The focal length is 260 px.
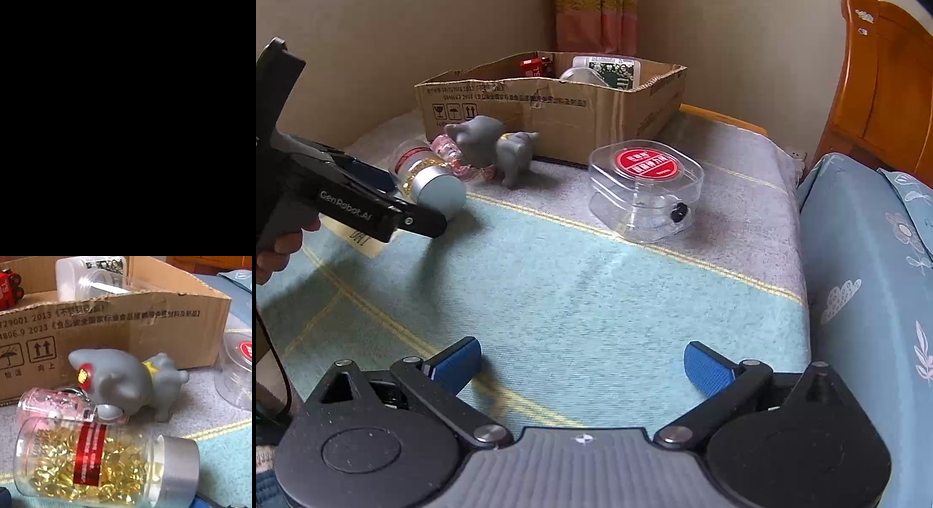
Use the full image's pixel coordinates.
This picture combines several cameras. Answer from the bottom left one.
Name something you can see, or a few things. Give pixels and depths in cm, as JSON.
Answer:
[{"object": "red toy car", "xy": [0, 289], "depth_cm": 29.0}, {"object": "open cardboard box", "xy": [64, 340], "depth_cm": 18.1}, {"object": "grey toy animal", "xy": [124, 386], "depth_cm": 15.0}]

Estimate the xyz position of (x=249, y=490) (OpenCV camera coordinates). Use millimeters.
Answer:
(88, 70, 154)

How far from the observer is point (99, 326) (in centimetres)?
18.4

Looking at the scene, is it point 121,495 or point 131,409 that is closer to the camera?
point 121,495

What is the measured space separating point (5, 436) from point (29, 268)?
28.6 cm

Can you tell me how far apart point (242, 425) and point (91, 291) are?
191mm

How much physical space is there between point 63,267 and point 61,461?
0.826 ft

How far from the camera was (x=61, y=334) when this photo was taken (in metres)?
0.177

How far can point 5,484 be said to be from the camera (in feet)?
0.463

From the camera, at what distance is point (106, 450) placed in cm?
12.1

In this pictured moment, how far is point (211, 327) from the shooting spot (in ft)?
0.723

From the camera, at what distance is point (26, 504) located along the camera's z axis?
0.132m

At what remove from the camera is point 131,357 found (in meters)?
0.172

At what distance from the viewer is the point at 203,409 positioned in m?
0.213

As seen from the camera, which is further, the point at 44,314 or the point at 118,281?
the point at 118,281

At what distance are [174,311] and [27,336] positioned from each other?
0.365 ft

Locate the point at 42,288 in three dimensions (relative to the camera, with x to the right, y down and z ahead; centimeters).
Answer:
(-12.4, -15.0, 37.6)

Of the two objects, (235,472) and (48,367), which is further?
(48,367)
